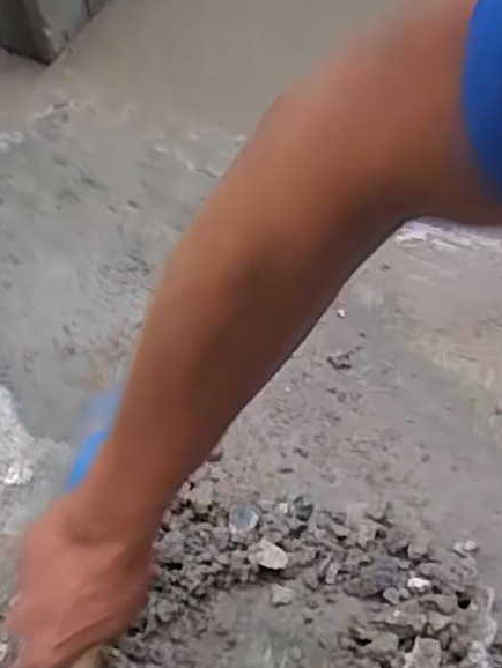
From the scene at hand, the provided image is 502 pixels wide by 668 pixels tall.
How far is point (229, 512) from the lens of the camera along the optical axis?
55.5cm

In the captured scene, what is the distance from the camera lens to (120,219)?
2.535 ft

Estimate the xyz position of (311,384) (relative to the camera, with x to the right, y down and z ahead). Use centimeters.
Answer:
(5.1, 4.3, 64.3)

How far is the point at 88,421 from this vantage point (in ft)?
2.105

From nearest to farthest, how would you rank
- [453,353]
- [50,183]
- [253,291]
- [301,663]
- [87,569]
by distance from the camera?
[253,291] < [87,569] < [301,663] < [453,353] < [50,183]

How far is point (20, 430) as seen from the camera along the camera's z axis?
634mm

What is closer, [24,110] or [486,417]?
[486,417]

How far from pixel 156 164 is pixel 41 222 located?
0.452 feet

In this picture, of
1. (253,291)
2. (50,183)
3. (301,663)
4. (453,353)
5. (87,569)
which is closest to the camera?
(253,291)

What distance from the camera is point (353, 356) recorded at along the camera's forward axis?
652 mm

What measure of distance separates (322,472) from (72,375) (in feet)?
0.776

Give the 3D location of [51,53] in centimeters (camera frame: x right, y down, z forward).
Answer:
(-23.9, -33.3, 92.2)

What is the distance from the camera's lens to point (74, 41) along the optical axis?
94.8 cm

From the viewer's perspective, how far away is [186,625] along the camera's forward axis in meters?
0.530

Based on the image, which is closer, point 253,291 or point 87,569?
point 253,291

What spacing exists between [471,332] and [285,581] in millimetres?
268

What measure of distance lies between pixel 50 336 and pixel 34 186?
0.678ft

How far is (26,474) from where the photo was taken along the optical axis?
61.3 centimetres

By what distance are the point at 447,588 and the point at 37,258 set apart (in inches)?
18.83

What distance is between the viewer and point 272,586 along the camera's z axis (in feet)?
1.786

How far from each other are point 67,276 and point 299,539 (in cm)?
33.8

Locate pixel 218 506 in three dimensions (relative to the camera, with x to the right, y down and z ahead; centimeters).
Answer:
(-2.5, 13.3, 57.5)

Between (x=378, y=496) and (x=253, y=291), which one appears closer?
(x=253, y=291)
